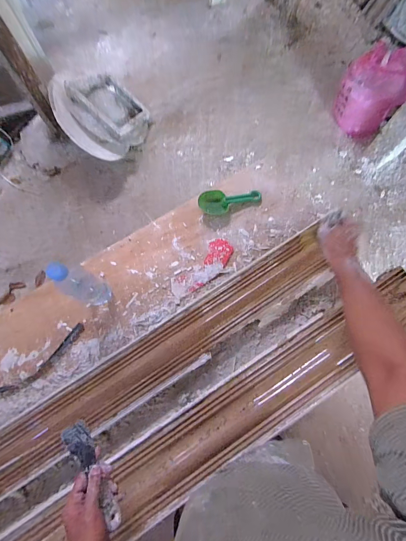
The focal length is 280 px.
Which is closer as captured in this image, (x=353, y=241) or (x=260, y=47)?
(x=353, y=241)

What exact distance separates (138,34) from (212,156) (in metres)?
1.32

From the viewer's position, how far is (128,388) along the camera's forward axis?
2.080 feet

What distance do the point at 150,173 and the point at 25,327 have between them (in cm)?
133.6

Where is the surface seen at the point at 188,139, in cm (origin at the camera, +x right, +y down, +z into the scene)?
(-9.2, -85.1, 177.9)

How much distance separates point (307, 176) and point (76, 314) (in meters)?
1.64

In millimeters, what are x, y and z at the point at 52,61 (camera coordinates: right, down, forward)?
(-1079, -1502, 1976)

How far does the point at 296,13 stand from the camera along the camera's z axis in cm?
187.7

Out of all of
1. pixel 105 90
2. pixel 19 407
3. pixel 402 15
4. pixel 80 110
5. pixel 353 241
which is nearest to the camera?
pixel 353 241

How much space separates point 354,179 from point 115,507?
1979mm

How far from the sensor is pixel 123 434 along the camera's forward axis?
63.9 cm

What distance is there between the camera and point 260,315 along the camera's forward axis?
2.213 ft

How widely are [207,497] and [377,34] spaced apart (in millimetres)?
2940

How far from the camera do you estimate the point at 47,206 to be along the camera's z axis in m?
1.78

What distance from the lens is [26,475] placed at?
0.57 metres

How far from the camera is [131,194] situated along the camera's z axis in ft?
5.81

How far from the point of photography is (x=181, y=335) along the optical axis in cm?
65.8

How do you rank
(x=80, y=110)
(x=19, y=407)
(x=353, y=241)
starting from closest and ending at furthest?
(x=353, y=241), (x=19, y=407), (x=80, y=110)

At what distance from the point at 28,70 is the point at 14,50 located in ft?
0.36

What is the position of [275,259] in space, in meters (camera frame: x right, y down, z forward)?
(0.183, -0.027, 0.693)

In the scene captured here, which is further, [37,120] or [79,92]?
[37,120]

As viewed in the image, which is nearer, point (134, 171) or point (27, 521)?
point (27, 521)

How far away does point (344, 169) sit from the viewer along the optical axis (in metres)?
1.79
